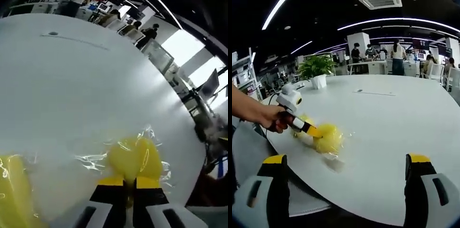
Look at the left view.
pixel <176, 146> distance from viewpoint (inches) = 10.3
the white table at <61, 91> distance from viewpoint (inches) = 6.6
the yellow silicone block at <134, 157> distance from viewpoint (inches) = 4.1
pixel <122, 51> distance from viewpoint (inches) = 18.3
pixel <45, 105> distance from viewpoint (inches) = 5.4
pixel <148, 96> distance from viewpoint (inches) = 13.0
